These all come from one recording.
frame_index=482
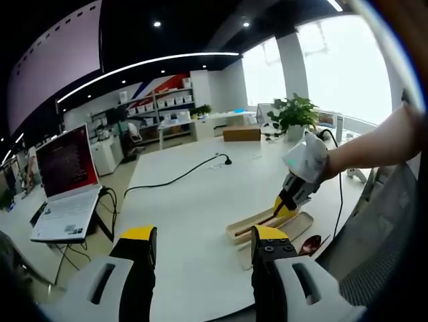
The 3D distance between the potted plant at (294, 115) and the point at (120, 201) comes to 2516 mm.
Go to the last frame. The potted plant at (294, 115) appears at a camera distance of 879 mm.
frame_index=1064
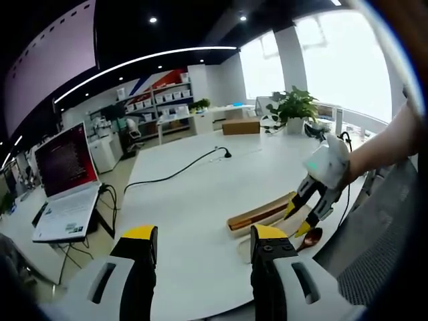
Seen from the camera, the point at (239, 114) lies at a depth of 3817 mm.
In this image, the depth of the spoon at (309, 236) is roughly 236 mm.
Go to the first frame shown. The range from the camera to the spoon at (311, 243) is 240 mm.
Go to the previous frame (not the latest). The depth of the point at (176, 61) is 4150 mm.
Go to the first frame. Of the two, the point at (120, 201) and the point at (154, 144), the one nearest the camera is the point at (120, 201).
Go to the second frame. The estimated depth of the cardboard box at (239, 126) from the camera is 1052 mm.
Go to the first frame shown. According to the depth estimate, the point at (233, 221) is 377 mm from the camera.
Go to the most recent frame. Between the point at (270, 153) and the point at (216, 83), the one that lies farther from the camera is the point at (216, 83).
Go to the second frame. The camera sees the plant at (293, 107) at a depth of 839 mm.
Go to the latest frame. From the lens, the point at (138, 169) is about 794 mm away.
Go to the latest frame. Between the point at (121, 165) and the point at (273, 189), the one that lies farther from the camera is the point at (121, 165).
